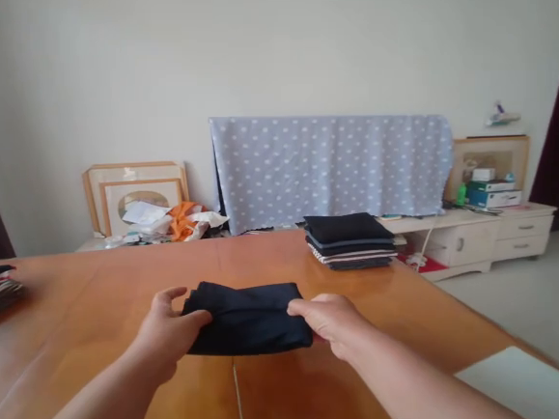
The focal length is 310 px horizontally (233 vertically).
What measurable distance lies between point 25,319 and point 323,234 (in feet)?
2.10

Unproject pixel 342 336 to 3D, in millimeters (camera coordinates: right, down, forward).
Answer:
(70, 185, 354)

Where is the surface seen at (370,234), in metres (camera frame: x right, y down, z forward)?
(0.218, 0.076, 0.745)

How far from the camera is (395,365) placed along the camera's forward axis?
30.1cm

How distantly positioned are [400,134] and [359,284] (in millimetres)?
1322

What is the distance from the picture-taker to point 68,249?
1.63 m

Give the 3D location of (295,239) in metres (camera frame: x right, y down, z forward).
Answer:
(0.049, 0.116, 0.943)

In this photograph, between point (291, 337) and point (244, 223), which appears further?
point (244, 223)

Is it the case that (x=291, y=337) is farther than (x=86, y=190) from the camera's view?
No

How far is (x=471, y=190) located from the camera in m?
2.08

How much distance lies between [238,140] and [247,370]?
1.18m

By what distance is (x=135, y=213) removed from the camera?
5.229 ft

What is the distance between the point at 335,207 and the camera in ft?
5.57

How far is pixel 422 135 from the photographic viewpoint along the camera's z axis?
1675mm

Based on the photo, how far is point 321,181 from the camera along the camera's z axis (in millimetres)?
1579

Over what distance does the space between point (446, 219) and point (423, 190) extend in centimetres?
26.0

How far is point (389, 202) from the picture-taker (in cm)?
177.7

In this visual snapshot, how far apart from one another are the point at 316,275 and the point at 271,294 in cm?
27.0

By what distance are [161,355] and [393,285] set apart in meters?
0.50

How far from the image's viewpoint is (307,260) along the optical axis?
822 mm
